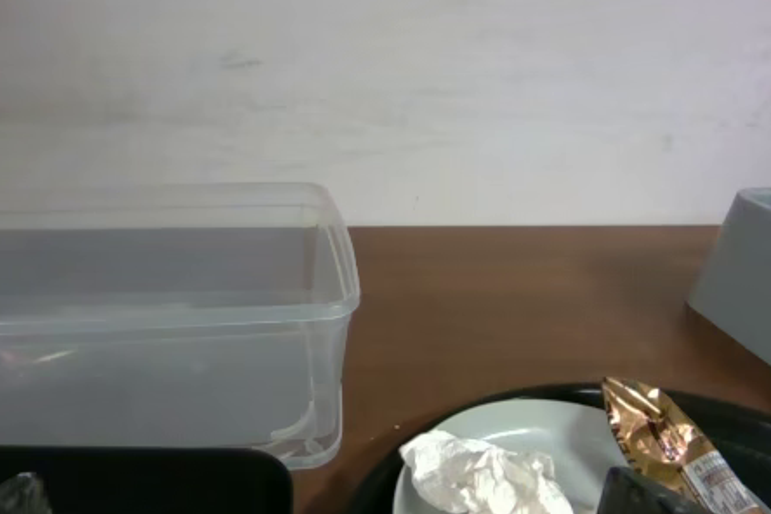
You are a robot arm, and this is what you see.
Turned upside down by a half turn, would the image show the plate at pixel (554, 428) in its right half?
no
Which vertical rule-of-thirds line is the plate at pixel (554, 428) nearer to: left or right?
right
Relative to the tissue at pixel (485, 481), which way, right or left in the camera view, is the gripper's sideways misalignment?
left
